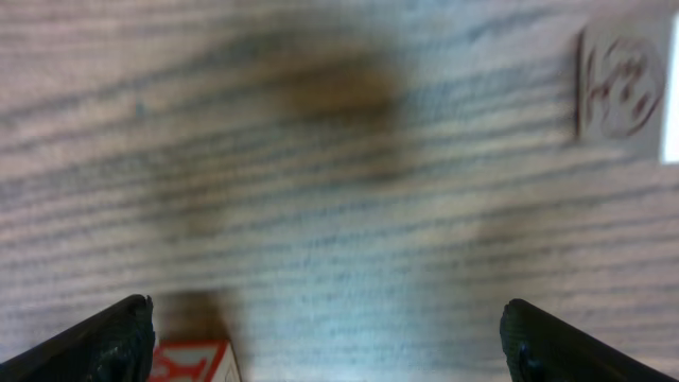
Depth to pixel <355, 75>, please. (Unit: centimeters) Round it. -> 10 centimeters
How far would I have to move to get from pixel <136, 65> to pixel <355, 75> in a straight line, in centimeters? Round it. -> 7 centimeters
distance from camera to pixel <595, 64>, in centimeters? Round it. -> 9 centimeters
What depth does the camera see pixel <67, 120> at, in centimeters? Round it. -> 11 centimeters
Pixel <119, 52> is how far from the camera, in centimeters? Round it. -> 10 centimeters
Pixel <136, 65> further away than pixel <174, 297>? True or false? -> false
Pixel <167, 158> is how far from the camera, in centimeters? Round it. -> 11 centimeters
